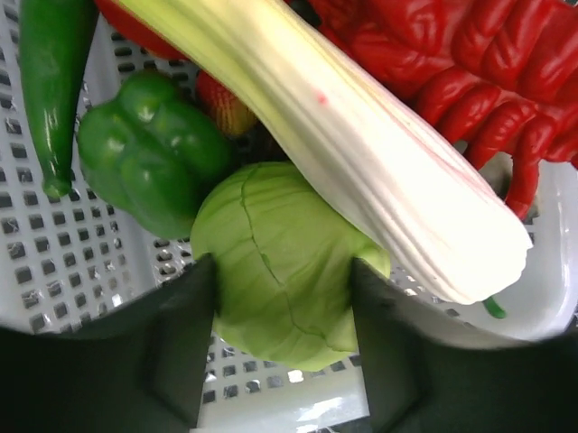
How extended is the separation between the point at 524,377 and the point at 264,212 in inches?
3.75

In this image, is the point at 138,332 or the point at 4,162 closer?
the point at 138,332

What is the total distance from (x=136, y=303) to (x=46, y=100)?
120 mm

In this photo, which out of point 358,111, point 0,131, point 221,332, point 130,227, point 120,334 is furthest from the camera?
point 130,227

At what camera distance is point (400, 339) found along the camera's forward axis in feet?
0.251

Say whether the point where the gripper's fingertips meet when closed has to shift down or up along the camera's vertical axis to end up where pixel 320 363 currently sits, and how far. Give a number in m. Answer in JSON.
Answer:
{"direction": "down", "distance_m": 0.034}

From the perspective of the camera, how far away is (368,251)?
130 mm

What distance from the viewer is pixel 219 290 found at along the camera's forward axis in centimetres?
13.1

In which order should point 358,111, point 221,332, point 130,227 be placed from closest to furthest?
point 358,111 < point 221,332 < point 130,227

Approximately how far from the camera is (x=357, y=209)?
0.119 meters

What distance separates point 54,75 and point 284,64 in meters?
0.116

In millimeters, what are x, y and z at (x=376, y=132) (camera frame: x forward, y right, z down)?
(109, 27, -27)

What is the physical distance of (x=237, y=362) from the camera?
195 millimetres

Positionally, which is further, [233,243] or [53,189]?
[53,189]

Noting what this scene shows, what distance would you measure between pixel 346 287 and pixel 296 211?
0.108 feet

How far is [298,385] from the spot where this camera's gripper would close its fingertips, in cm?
7.3

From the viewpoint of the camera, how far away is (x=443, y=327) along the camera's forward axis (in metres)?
0.081

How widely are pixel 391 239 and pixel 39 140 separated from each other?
15.8 cm

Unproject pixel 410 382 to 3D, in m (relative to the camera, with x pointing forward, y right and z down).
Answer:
(0.069, 0.024, 0.032)

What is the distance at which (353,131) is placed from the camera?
4.25 inches

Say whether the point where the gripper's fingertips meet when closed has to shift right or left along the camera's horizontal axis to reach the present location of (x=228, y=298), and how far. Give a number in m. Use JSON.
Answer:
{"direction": "left", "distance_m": 0.020}

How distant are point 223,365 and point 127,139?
0.126 meters

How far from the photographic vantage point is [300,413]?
0.172 metres

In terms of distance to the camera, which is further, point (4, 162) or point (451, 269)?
point (4, 162)

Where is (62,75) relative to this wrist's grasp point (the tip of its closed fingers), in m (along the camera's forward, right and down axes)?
(0.007, -0.100, -0.084)

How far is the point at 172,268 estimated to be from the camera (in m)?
0.237

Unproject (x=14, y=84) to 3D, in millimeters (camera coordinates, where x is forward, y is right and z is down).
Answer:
(158, -125, -61)
